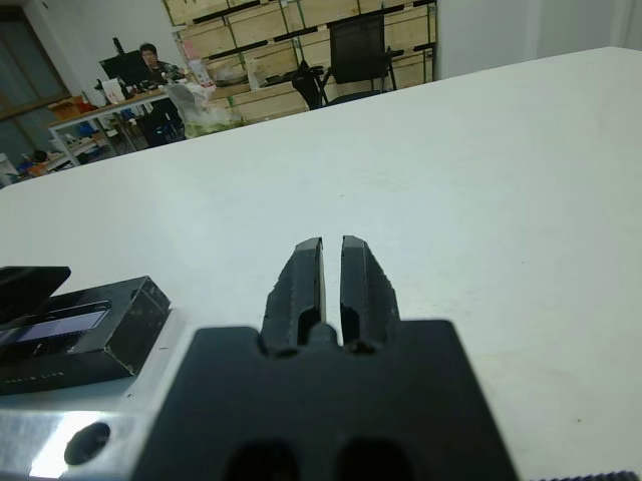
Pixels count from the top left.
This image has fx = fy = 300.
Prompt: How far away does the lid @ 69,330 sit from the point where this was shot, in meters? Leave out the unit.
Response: 0.164

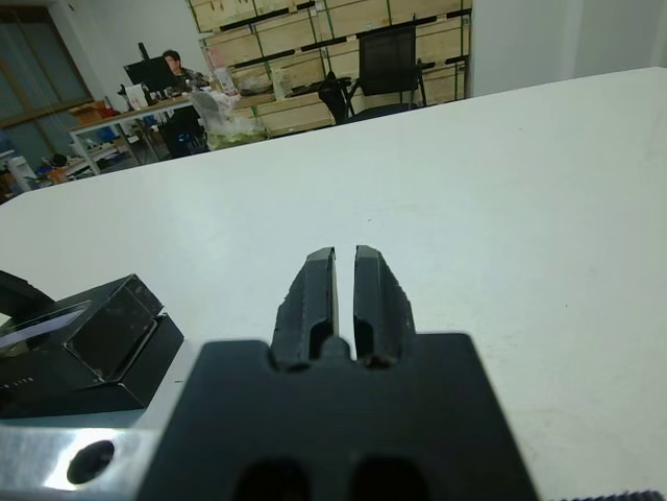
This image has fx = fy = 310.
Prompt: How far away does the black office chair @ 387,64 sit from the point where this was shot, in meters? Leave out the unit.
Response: 2.120

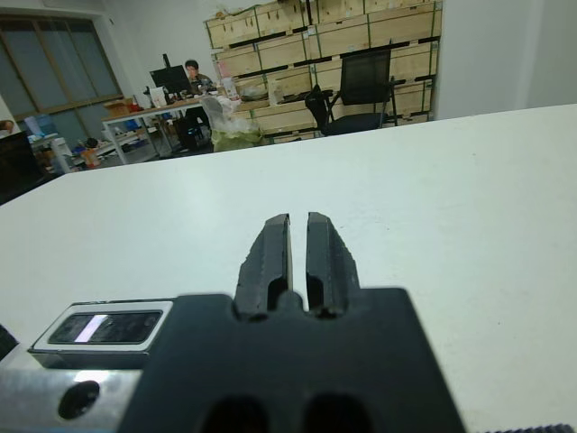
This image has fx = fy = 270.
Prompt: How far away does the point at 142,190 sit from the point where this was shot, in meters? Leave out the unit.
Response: 0.536

